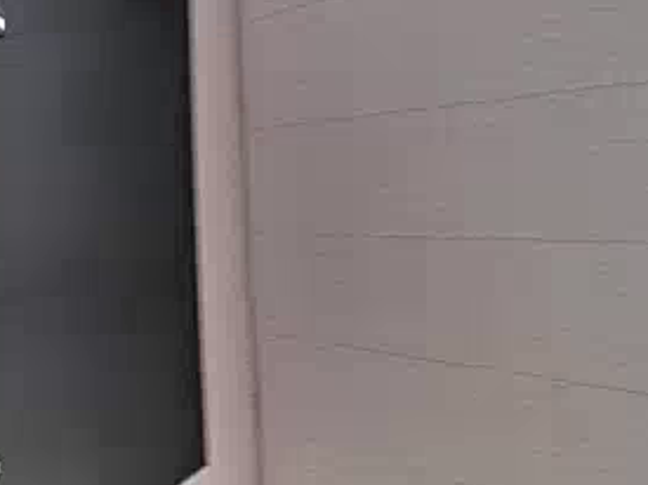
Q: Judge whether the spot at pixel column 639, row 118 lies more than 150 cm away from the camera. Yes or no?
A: No.
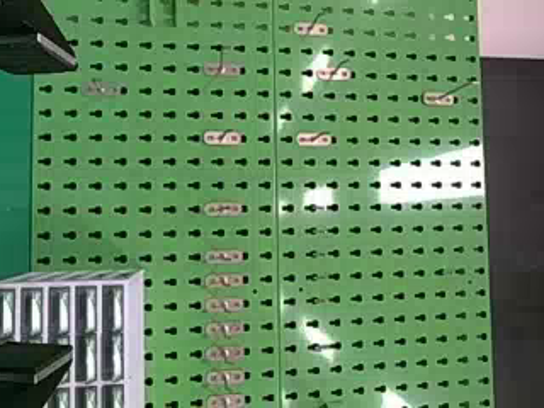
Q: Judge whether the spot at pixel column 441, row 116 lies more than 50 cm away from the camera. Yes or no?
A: Yes.
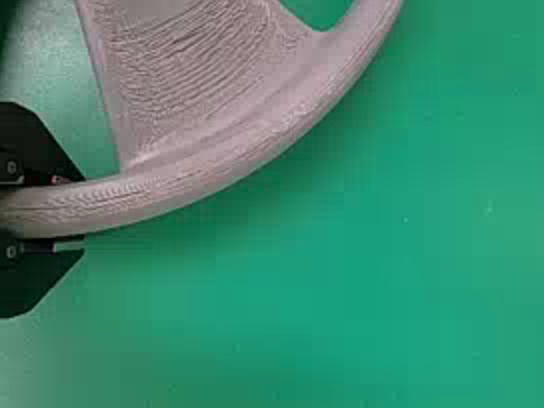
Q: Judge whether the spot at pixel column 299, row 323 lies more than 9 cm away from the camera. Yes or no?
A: Yes.
